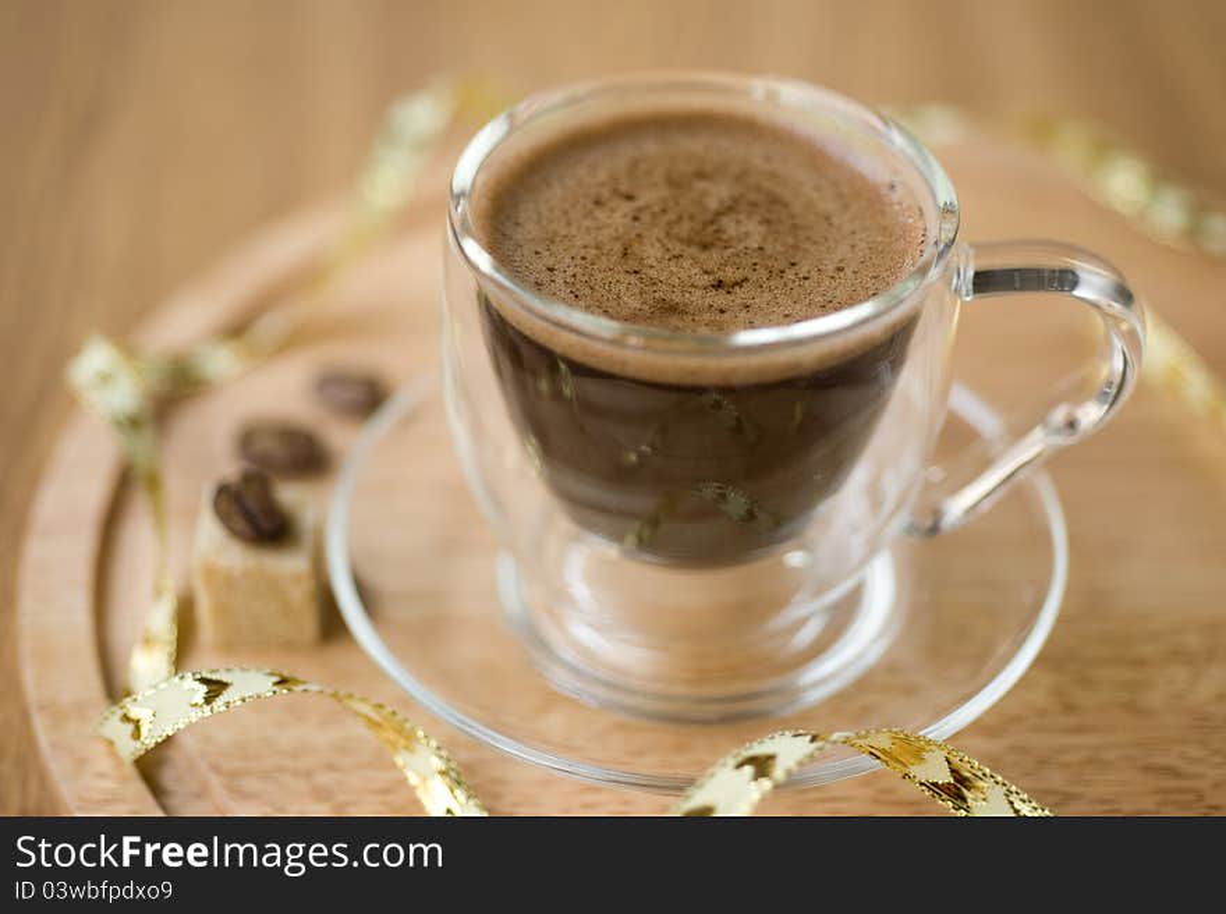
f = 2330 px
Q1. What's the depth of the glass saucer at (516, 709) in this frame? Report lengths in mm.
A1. approx. 293 mm

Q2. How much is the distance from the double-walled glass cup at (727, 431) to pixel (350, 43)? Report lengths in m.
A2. approx. 0.192 m

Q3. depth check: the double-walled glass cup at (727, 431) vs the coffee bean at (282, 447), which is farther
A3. the coffee bean

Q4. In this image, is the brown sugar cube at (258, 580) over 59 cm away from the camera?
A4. no

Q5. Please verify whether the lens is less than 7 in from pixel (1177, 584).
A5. no

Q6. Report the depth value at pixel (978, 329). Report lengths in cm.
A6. approx. 35.9 cm

